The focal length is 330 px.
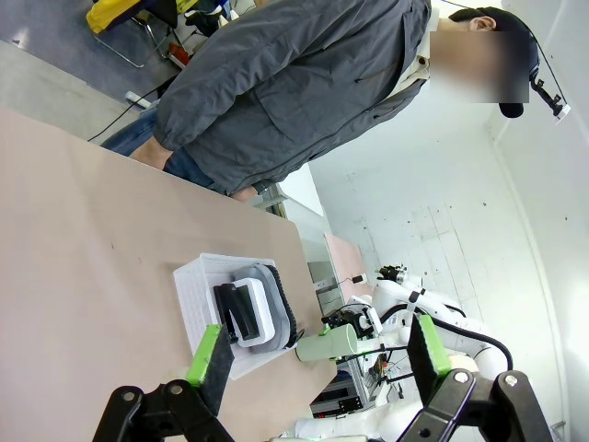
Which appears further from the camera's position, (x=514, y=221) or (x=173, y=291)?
(x=514, y=221)

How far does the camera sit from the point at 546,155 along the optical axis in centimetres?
252.1

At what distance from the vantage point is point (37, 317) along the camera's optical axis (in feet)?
0.98

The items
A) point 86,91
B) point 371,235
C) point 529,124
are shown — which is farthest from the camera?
point 371,235

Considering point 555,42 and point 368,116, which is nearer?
point 368,116

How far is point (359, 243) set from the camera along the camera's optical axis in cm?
429.6

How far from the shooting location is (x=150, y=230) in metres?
0.56

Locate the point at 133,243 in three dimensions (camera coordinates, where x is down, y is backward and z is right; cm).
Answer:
(0.8, -50.6, -27.9)

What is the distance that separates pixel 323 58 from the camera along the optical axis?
57.3cm

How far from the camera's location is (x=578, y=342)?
8.358ft

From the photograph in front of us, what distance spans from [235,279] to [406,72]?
1.972 ft

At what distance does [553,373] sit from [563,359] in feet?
0.69

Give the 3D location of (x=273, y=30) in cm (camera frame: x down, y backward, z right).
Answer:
(-34.8, -48.3, -4.7)

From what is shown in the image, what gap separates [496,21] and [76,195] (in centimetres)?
87.8

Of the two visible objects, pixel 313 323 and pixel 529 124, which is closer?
pixel 313 323

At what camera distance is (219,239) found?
2.514ft

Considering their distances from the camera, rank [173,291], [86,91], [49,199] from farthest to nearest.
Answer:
[86,91]
[173,291]
[49,199]

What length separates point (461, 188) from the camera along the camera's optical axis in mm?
3802

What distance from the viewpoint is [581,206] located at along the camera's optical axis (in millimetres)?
2172

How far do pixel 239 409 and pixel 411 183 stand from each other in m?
3.96

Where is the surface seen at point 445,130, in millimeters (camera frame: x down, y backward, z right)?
(-1324, -3669, 1766)

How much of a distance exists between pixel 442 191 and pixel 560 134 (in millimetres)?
1820

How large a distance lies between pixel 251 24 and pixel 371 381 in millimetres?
2284
